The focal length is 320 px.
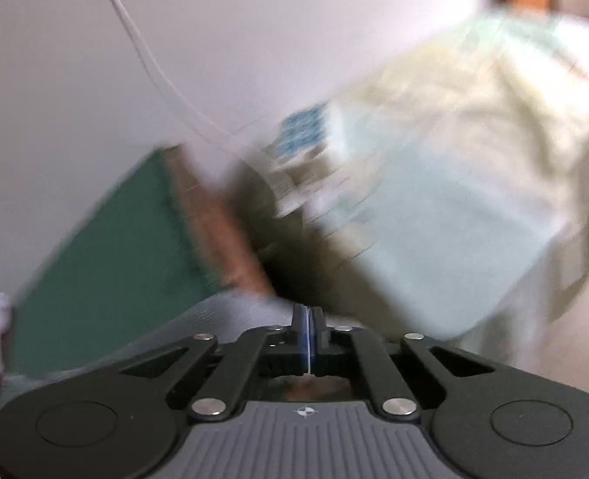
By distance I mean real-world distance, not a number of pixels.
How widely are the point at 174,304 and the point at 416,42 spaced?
0.68 meters

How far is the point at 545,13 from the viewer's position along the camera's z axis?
0.58m

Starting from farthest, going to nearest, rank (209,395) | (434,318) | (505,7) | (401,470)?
(505,7) > (434,318) > (209,395) > (401,470)

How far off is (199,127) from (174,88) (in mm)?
83

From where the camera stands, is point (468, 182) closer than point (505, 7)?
Yes

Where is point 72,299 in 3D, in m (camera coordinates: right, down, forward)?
(-0.287, 0.078, 0.343)

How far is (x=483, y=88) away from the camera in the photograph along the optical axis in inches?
15.68

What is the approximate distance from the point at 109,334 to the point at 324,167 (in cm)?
32.6

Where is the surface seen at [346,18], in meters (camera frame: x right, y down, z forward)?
(0.091, -0.407, 0.492)

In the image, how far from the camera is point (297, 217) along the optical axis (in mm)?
416

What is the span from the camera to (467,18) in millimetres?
570

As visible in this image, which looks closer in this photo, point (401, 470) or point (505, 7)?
point (401, 470)

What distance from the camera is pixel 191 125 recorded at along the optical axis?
50.3 centimetres

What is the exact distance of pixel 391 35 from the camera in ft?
1.78

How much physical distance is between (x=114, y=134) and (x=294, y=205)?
0.32 m

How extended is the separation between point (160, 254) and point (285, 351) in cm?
23.3

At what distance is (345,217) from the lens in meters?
0.38

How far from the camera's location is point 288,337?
0.335 ft

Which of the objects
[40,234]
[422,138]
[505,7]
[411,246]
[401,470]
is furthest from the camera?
[505,7]

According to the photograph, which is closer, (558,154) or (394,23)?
(558,154)

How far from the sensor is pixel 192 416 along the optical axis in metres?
0.05

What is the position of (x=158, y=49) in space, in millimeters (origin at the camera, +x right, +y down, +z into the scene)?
(-214, -292, 410)

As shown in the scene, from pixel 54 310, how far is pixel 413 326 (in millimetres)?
458
